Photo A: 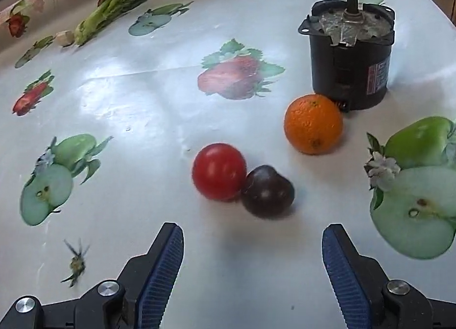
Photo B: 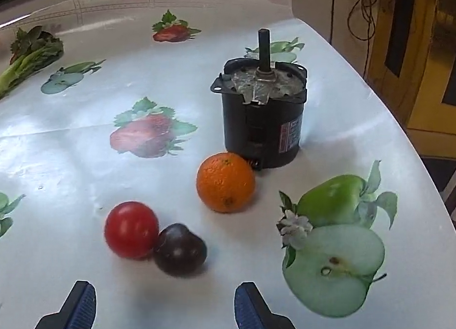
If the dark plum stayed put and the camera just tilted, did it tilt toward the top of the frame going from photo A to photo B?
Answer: Yes
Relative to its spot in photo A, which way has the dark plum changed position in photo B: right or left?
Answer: Left
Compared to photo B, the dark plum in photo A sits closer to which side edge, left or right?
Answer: Right
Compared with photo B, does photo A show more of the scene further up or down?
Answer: Down
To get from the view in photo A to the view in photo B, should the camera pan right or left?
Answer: Right
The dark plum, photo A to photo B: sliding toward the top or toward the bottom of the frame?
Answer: Toward the bottom
